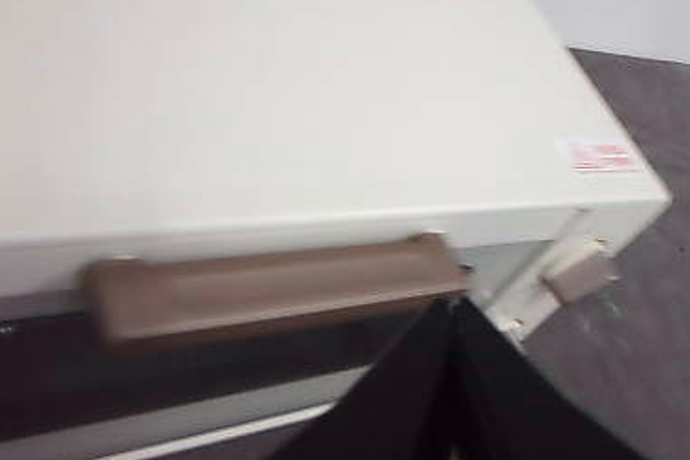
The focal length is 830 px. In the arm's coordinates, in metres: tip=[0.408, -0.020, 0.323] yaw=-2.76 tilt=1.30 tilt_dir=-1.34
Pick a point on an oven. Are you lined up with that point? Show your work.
Oven: pixel (219, 68)
Where the gripper would land, going straight down: below the picture
Offset right in the picture: about -0.045 m
Offset up in the picture: about 0.172 m
Picture right, in the arm's axes = (cos(yaw), sin(yaw)) = (cos(-2.76), sin(-2.76)) = (-0.928, -0.372)
Picture up, in the arm's axes = (-sin(yaw), cos(yaw)) = (0.372, -0.928)
Move = offset right * picture right + offset up * picture up = -0.045 * (-0.928, -0.372) + 0.172 * (0.372, -0.928) = (0.106, -0.143) m
Goal = tip + move = (0.408, -0.020) + (0.106, -0.143) = (0.514, -0.163) m
Distance to move = sqrt(0.106^2 + (-0.143)^2) = 0.178 m
Lined up (within 0.02 m)? 0.178 >= 0.02, so no
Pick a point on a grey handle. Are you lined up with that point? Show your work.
Grey handle: pixel (274, 288)
Where the gripper would land, going straight down: below the picture
Offset right in the picture: about -0.005 m
Offset up in the picture: about 0.101 m
Picture right, in the arm's axes = (cos(yaw), sin(yaw)) = (cos(-2.76), sin(-2.76)) = (-0.928, -0.372)
Picture up, in the arm's axes = (-sin(yaw), cos(yaw)) = (0.372, -0.928)
Move = offset right * picture right + offset up * picture up = -0.005 * (-0.928, -0.372) + 0.101 * (0.372, -0.928) = (0.042, -0.092) m
Goal = tip + move = (0.408, -0.020) + (0.042, -0.092) = (0.450, -0.112) m
Distance to move = sqrt(0.042^2 + (-0.092)^2) = 0.101 m
Lined up (within 0.02 m)? 0.101 >= 0.02, so no
